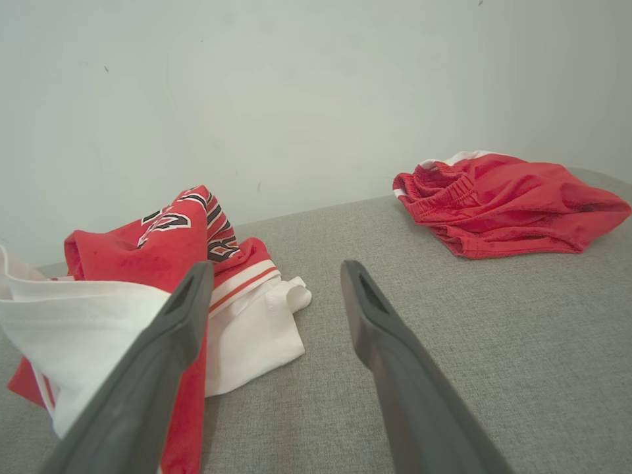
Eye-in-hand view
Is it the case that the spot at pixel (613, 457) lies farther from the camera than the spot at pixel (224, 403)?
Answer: no
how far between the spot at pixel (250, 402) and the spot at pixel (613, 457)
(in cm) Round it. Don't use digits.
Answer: eighteen centimetres
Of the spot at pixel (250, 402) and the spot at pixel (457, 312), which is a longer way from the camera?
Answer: the spot at pixel (457, 312)
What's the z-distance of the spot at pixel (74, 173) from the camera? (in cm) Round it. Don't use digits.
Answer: fifty-five centimetres
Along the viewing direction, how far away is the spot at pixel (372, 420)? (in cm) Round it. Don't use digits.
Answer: seventeen centimetres
